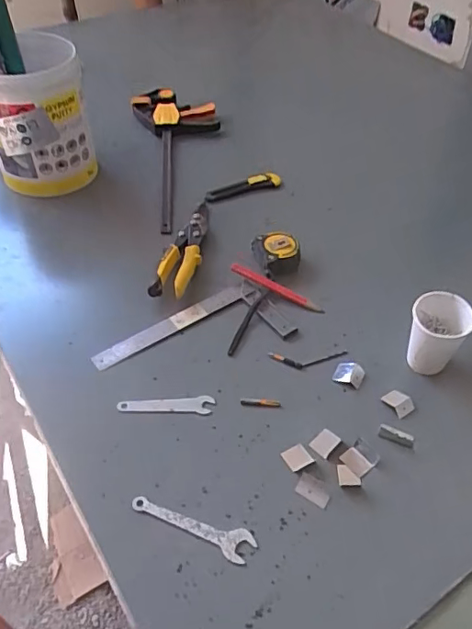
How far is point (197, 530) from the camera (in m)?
0.55
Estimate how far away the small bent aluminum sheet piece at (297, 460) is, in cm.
59.9
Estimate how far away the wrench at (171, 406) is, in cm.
64.2
